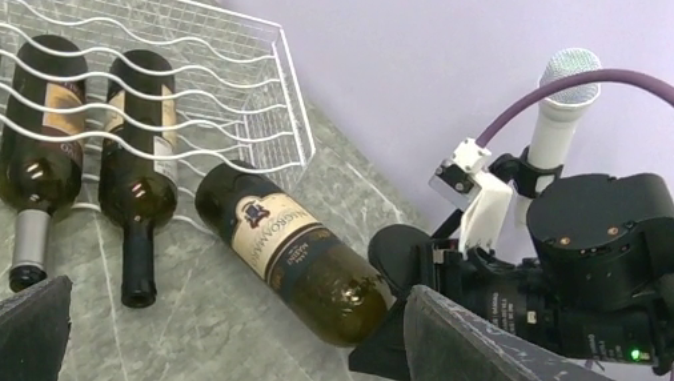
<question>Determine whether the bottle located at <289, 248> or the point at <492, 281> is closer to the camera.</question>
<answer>the point at <492, 281></answer>
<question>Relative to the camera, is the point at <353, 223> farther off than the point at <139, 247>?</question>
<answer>yep</answer>
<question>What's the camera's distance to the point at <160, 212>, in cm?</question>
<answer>51.7 cm</answer>
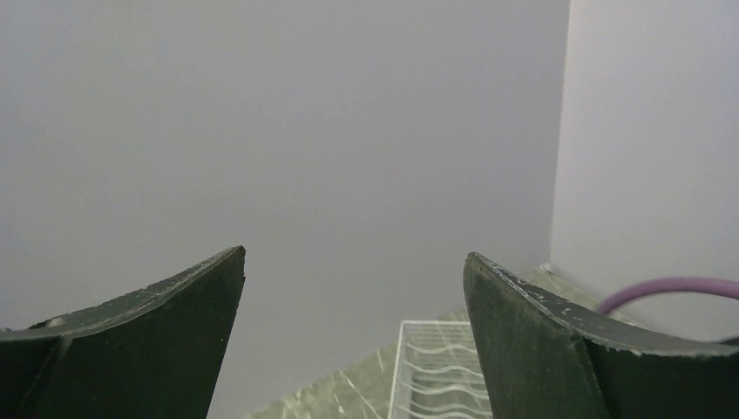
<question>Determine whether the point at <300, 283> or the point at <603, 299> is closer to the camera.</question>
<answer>the point at <300, 283></answer>
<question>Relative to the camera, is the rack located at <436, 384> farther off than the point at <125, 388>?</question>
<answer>yep</answer>
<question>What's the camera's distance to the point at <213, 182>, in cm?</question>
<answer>55.5 cm</answer>
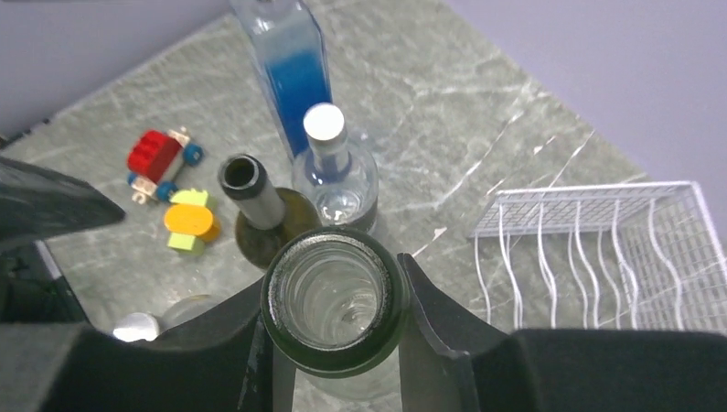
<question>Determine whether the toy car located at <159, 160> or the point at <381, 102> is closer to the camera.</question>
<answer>the toy car located at <159, 160></answer>
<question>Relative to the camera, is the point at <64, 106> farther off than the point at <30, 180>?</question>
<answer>yep</answer>
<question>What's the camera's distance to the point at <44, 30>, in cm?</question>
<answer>54.3 cm</answer>
